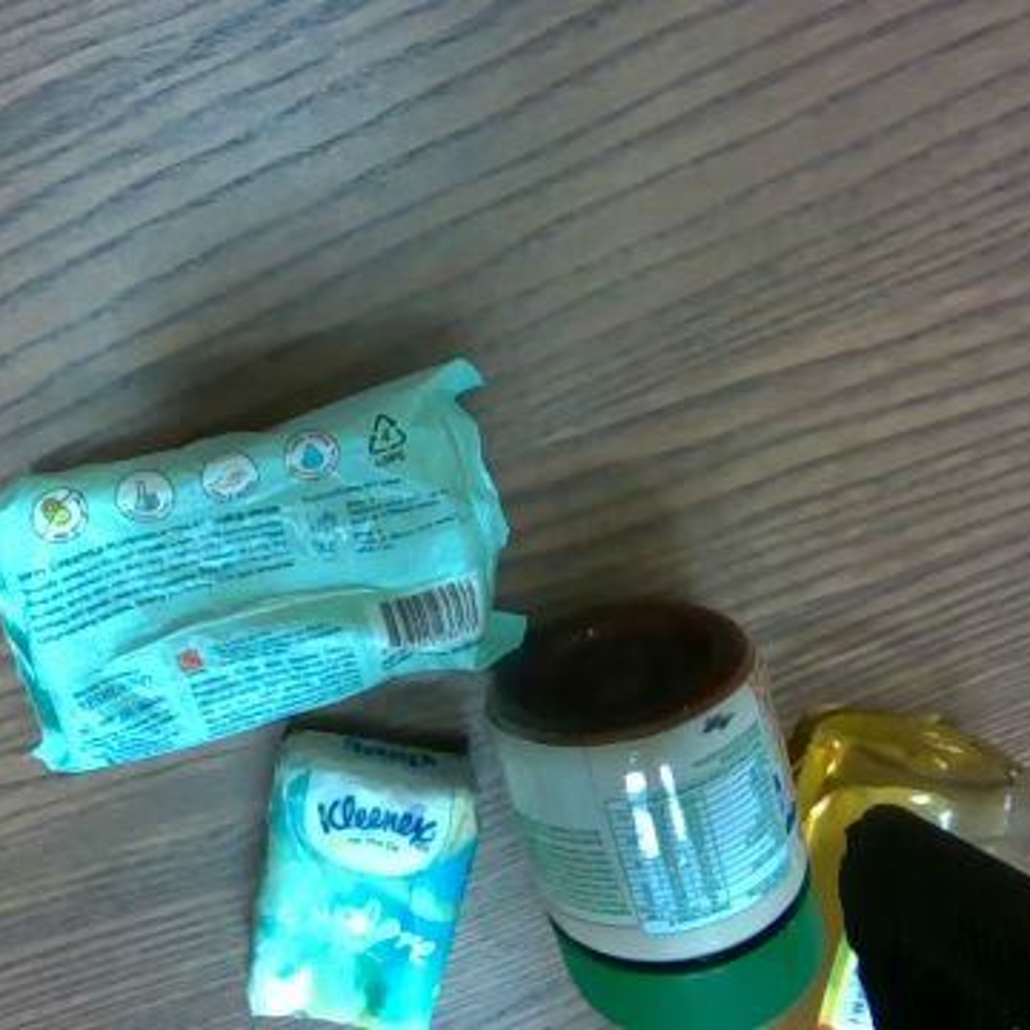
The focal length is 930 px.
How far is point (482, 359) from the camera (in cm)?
23.3
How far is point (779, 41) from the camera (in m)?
0.220
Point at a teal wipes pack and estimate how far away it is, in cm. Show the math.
Position in the image: (373, 819)
Edges: (267, 870), (461, 895)
Size in the image = sqrt((461 - 267)**2 + (895 - 870)**2) = 196 px
Physical size ~ 5.0 cm
Depth = focal length * physical size / size in the image = 930 * 5.0 / 196 = 23.7 cm
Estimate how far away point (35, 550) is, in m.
0.206
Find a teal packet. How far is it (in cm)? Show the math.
Position in the image: (241, 573)
Edges: (10, 638), (499, 506)
Size in the image = sqrt((499 - 10)**2 + (638 - 506)**2) = 507 px
Physical size ~ 12.0 cm
Depth = focal length * physical size / size in the image = 930 * 12.0 / 507 = 22.0 cm
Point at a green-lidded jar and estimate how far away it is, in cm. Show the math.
Position in the image: (628, 710)
Edges: (531, 856), (791, 788)
Size in the image = sqrt((791 - 531)**2 + (856 - 788)**2) = 269 px
Physical size ~ 6.0 cm
Depth = focal length * physical size / size in the image = 930 * 6.0 / 269 = 20.7 cm
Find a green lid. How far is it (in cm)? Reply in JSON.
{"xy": [668, 988], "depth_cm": 20.8}
